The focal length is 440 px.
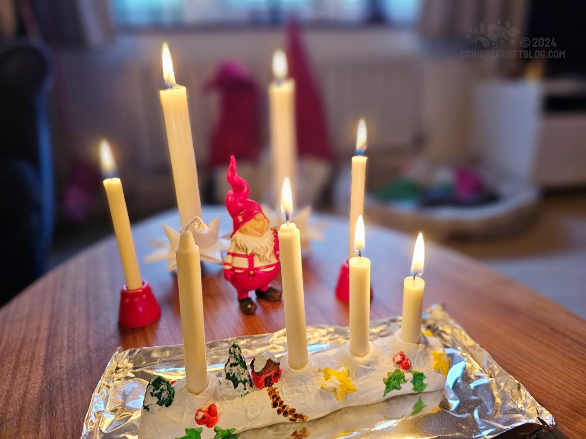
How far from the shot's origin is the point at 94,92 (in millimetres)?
2104

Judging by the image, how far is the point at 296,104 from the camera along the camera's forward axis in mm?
2104

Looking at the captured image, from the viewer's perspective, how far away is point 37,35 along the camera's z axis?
186 cm

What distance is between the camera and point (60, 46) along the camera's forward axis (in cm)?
198

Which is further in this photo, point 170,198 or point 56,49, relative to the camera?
point 170,198

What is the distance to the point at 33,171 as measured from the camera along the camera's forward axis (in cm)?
135

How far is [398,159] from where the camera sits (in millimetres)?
2457

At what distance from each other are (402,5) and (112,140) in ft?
5.50

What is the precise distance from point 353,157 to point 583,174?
215 centimetres

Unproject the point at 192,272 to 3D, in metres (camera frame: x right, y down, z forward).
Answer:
(-0.10, 0.05, 0.45)

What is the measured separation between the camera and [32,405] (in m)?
0.54

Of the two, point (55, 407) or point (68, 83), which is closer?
point (55, 407)

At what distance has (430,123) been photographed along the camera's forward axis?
2549 mm

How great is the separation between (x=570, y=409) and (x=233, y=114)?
1745 millimetres

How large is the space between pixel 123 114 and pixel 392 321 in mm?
1892

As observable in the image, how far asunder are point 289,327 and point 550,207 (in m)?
2.19

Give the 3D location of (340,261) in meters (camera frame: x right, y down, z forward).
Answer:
(0.09, 0.08, 0.88)

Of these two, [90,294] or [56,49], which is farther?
[56,49]

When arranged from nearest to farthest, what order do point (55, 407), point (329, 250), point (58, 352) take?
point (55, 407)
point (58, 352)
point (329, 250)

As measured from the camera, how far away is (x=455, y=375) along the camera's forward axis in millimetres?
573

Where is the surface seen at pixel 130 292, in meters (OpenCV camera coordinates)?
(-0.25, 0.11, 0.67)

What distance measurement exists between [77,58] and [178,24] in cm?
50

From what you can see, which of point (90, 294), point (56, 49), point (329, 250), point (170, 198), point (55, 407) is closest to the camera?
point (55, 407)
